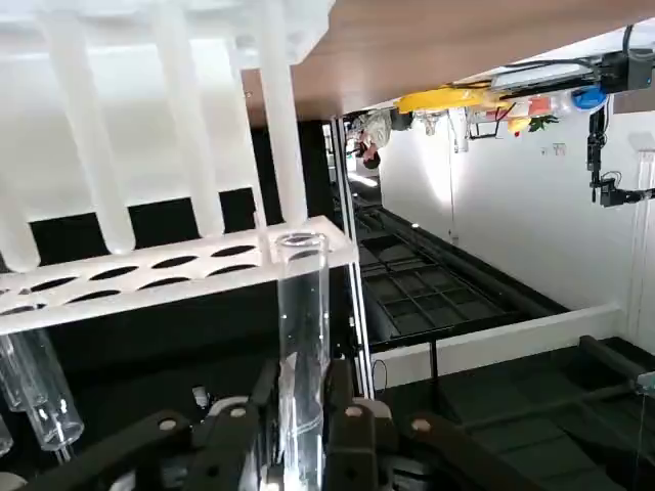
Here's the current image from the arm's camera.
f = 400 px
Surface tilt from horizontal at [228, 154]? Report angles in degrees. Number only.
90
